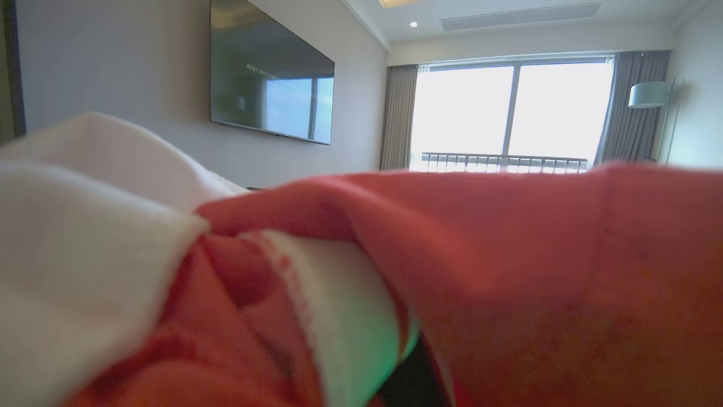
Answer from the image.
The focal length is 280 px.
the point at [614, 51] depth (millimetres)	2615
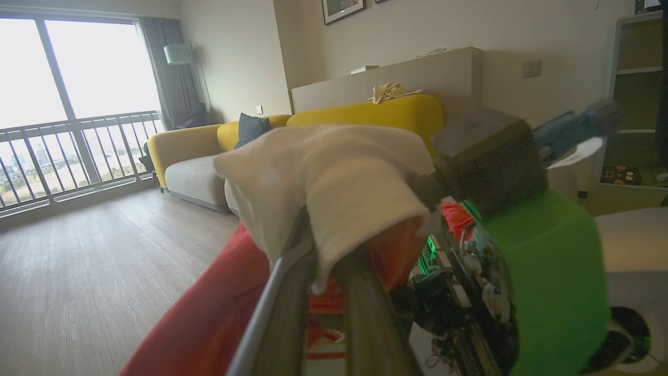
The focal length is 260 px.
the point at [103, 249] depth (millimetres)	1569
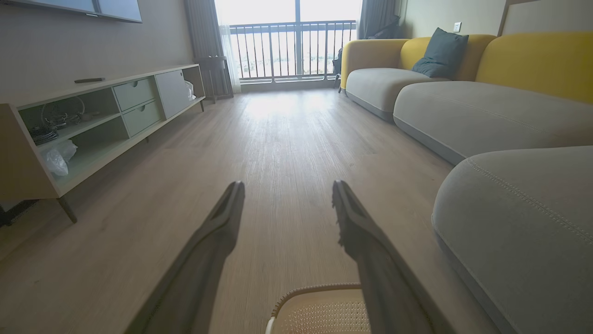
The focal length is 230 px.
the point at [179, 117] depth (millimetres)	2360
